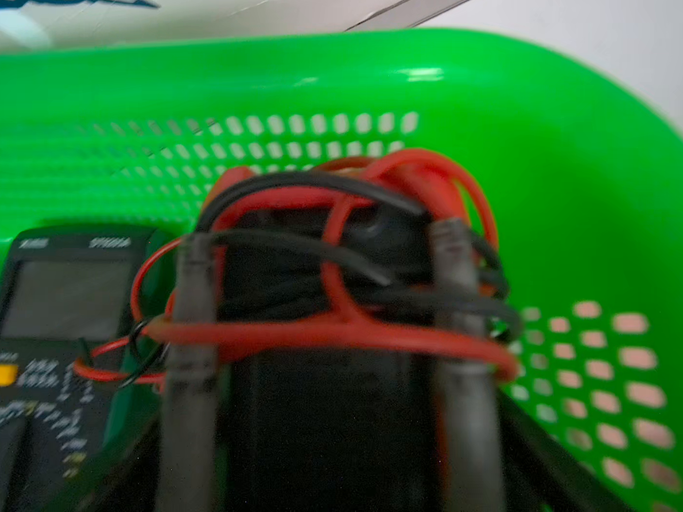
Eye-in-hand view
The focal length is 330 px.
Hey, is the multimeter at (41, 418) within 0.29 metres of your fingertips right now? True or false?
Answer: true
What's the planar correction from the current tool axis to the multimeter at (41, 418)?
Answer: 0.123 metres to the left / 0.044 metres down
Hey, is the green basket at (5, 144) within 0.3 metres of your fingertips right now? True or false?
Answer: true
